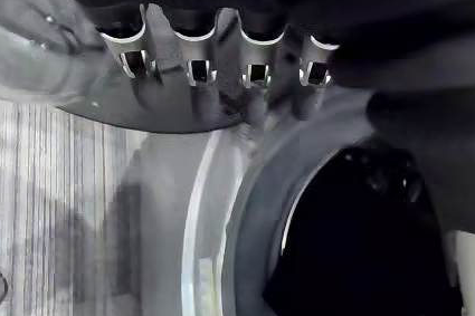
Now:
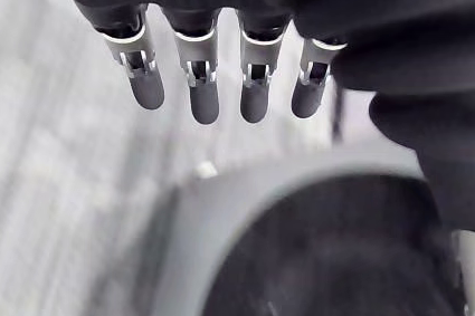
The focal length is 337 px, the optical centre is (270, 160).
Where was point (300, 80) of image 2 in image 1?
on the gripper
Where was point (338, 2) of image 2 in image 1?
on the gripper
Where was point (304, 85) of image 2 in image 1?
on the gripper
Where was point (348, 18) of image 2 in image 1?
on the gripper
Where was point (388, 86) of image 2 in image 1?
on the gripper
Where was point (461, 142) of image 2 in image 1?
on the gripper
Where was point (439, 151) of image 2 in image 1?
on the gripper
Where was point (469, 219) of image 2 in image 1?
on the gripper
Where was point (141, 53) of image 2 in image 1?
on the gripper
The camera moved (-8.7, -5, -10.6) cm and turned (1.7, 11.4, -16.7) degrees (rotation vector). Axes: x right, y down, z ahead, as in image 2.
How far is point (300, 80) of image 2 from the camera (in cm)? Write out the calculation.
In image 1: it moves with the camera, so can't triangulate
Depth by eye ≈ 16.9 cm
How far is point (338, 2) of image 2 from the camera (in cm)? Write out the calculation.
In image 1: it moves with the camera, so can't triangulate
Depth by eye ≈ 6.1 cm
